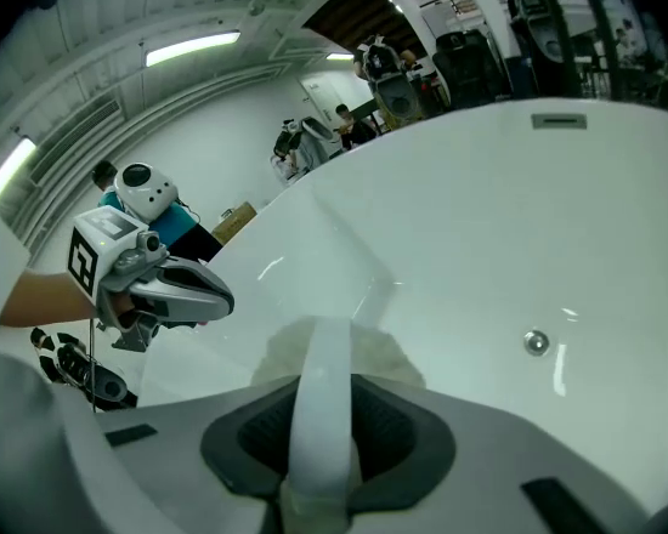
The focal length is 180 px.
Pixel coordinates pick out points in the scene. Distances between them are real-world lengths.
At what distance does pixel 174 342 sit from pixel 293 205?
0.534 m

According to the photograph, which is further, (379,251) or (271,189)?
(271,189)

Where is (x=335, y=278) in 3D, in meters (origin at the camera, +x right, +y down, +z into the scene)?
(0.006, 0.038, 0.606)

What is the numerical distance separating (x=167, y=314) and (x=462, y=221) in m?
0.556

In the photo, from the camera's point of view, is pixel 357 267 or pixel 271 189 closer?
pixel 357 267

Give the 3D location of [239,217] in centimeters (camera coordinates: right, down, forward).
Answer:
(-111.6, -60.2, 204.7)

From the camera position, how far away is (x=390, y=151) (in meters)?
0.409

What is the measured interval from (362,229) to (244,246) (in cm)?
37.6

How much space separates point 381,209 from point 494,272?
35.5 centimetres

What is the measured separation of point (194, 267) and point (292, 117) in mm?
4222

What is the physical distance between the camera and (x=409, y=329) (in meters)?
0.480

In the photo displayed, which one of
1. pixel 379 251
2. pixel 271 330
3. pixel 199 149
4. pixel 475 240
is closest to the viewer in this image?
pixel 475 240

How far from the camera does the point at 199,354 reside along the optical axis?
1.252 feet

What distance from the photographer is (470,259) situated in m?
0.420

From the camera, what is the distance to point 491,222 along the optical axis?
34.1 cm

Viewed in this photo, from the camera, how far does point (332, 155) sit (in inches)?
102.46

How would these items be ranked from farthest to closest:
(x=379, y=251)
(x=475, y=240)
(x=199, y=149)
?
(x=199, y=149), (x=379, y=251), (x=475, y=240)

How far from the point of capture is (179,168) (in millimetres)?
2082

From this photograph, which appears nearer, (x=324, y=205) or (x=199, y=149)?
(x=324, y=205)

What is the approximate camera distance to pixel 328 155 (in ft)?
8.436

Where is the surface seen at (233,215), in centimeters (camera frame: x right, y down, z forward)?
(-117.3, -62.5, 200.2)

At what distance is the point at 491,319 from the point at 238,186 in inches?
130.73

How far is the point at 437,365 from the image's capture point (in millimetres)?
367
